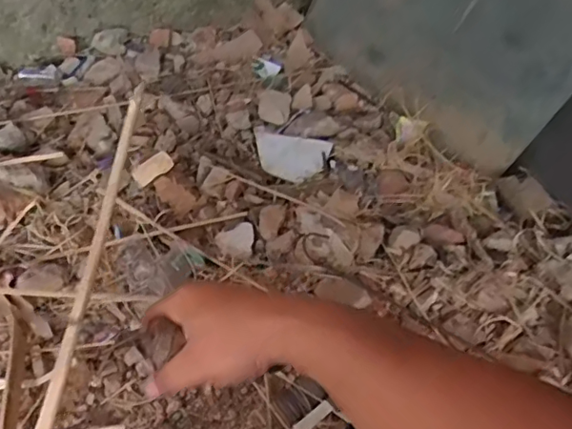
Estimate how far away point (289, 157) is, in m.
1.18
